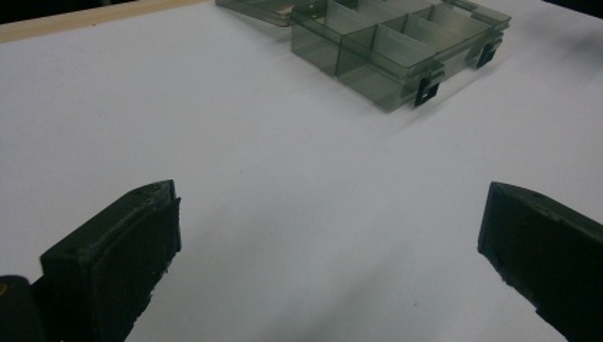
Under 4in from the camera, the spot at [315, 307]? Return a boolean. false
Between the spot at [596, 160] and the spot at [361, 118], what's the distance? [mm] Straight-line distance, the spot at [596, 160] to the spot at [361, 118]: 188mm.
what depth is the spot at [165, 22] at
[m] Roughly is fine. The range from the camera to the spot at [165, 22] is 0.33m.
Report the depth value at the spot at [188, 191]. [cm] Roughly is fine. The spot at [188, 191] is at a depth of 19cm.
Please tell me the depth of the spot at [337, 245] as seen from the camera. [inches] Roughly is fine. From where the picture was taken, the spot at [337, 245] is about 7in away.
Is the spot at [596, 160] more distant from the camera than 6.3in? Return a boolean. true
